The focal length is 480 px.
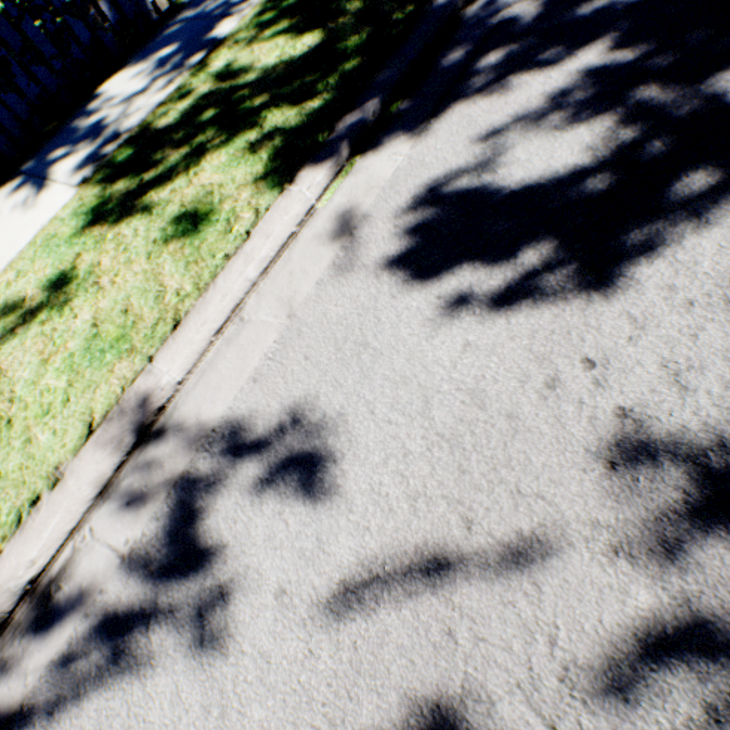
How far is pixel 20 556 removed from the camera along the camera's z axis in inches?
84.1

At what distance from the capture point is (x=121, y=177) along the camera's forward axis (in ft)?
12.0

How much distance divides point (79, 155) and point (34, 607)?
11.8 feet

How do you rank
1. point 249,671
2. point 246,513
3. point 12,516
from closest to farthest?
point 249,671, point 246,513, point 12,516

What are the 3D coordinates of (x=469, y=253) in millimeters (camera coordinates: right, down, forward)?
(517, -548, 2387)

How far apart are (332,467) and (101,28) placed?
5352 millimetres

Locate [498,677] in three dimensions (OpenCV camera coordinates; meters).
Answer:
(0.42, 0.99, 1.45)

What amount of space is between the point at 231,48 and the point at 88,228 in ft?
6.83

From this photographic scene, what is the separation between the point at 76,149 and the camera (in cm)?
419

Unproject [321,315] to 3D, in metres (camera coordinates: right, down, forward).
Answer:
(-0.22, -0.25, 2.48)

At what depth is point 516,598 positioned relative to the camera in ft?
5.09

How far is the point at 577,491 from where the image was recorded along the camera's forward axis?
166 cm

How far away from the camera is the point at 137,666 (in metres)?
1.83

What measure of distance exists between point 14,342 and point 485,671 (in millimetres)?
3207

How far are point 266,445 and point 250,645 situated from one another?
0.81m

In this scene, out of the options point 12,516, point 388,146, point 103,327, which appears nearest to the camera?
point 12,516

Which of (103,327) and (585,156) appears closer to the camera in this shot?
(585,156)

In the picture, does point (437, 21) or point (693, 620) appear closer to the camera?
point (693, 620)

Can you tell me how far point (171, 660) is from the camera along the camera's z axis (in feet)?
5.90

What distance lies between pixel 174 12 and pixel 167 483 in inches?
205

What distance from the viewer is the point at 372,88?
321 centimetres

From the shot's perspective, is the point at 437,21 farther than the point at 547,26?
Yes

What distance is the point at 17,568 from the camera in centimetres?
211
